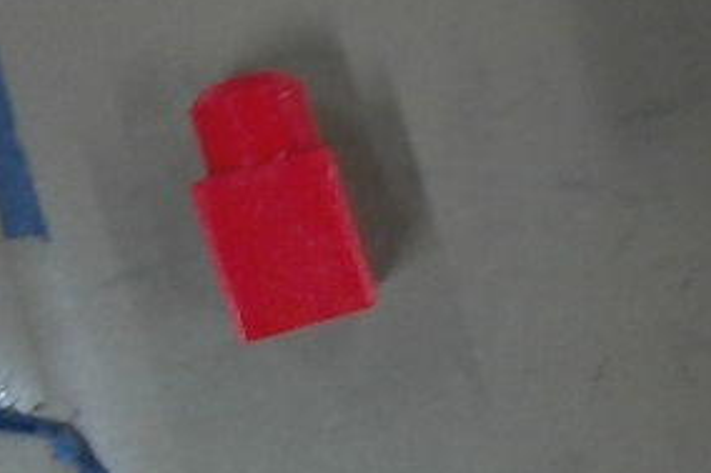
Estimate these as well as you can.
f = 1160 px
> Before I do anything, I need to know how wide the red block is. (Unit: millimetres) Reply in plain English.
The span of the red block from edge to edge is 31 mm.
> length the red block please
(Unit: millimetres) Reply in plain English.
The estimated length of the red block is 58 mm.
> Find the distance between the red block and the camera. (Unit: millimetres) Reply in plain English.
The camera is separated from the red block by 252 mm.
